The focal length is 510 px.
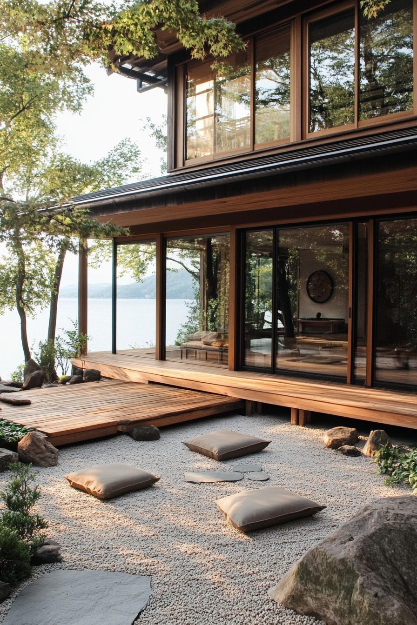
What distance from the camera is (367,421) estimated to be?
246 inches

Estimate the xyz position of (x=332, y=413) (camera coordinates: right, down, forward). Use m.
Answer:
(1.38, 1.12, 5.63)

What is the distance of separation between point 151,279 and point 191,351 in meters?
1.58

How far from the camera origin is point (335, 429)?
5422mm

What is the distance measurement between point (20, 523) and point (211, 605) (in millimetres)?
1184

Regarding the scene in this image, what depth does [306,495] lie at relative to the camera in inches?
152

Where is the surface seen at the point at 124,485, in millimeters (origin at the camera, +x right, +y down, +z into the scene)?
(-626, 1295, 3801)

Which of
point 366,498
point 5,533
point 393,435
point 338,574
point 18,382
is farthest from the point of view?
point 18,382

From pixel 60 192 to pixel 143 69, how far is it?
6.84 metres

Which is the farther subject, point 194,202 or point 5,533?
point 194,202

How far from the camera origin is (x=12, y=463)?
4039mm

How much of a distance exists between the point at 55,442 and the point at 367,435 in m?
3.40

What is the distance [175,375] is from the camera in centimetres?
762

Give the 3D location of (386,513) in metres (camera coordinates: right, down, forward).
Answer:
(0.86, 0.97, 2.44)

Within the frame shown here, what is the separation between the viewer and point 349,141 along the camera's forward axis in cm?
639

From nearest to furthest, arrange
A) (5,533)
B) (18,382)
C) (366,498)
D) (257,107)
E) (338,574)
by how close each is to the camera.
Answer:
(338,574)
(5,533)
(366,498)
(257,107)
(18,382)

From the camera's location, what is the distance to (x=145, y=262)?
9281 mm

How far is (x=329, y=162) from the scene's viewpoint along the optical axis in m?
4.70

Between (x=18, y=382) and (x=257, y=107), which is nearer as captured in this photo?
(x=257, y=107)

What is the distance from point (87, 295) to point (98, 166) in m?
5.82

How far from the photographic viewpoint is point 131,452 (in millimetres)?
4984

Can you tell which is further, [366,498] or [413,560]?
[366,498]

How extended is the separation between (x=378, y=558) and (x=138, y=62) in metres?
10.2
